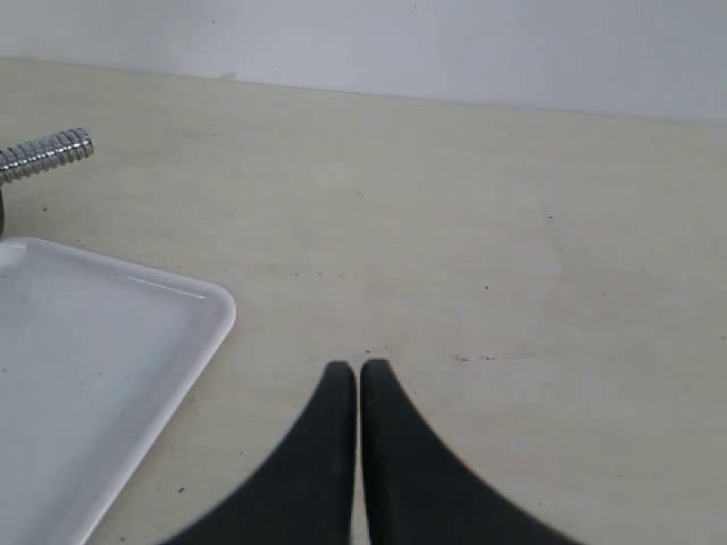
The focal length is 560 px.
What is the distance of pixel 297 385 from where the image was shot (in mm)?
328

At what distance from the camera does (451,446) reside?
0.302 metres

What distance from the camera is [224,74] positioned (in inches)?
26.65

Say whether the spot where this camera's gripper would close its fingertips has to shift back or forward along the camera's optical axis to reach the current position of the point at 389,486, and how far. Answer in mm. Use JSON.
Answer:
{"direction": "back", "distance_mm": 47}

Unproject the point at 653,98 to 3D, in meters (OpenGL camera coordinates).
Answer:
(0.316, 0.160, -0.613)

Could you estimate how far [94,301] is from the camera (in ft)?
1.217

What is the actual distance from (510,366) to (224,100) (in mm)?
450

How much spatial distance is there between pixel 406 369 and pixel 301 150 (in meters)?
0.288

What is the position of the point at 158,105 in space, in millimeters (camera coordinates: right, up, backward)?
(-222, 154, -615)

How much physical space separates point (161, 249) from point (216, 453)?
18.0cm

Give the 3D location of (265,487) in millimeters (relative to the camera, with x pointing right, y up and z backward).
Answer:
(-12, -31, -72)

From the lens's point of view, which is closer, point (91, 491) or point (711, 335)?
point (91, 491)

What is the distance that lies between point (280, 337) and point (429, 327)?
99 mm

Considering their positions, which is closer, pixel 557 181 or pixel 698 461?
pixel 698 461

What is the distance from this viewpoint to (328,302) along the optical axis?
38.4cm

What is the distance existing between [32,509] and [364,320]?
0.203 meters

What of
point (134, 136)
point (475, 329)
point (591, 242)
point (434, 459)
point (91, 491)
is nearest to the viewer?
point (434, 459)

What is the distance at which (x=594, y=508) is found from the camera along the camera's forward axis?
0.920 ft

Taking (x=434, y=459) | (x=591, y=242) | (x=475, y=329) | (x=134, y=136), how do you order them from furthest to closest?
(x=134, y=136) > (x=591, y=242) > (x=475, y=329) > (x=434, y=459)

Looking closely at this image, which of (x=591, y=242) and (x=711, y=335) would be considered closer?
(x=711, y=335)

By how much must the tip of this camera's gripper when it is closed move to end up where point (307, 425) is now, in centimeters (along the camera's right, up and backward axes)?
(-1.0, 0.5, 3.1)

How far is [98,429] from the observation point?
0.298m

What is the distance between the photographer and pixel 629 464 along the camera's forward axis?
0.301 metres

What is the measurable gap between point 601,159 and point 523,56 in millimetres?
139

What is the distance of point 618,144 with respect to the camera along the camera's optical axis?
0.602m

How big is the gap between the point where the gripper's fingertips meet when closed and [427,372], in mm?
228

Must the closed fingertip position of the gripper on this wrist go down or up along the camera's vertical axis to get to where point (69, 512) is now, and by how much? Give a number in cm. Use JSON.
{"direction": "down", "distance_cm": 9.0}
